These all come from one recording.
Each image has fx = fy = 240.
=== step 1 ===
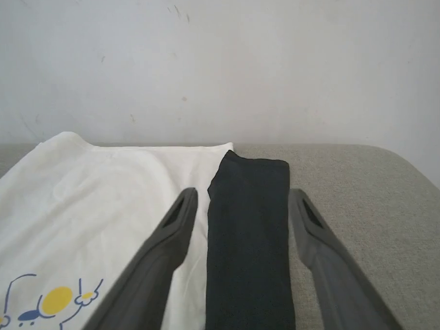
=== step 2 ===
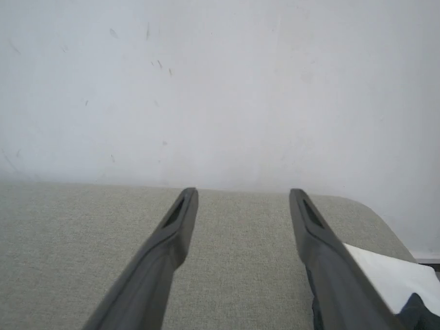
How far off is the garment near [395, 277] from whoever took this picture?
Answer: 28.8 centimetres
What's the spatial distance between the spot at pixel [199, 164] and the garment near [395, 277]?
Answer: 42.6 centimetres
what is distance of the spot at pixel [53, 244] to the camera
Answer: 32.1 centimetres
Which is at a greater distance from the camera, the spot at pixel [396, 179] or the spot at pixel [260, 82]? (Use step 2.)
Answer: The spot at pixel [396, 179]
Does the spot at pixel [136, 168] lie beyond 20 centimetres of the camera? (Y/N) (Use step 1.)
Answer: Y
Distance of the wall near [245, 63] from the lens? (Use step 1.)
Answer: 47.9 centimetres
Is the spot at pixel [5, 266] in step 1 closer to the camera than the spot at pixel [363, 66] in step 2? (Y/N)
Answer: Y
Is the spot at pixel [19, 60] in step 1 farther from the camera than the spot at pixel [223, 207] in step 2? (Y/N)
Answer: Y
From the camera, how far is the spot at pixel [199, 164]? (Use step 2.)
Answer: 57.3 centimetres
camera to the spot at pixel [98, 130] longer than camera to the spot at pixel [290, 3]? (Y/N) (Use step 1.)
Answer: Y
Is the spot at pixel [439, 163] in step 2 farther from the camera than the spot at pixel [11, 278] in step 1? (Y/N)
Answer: Y
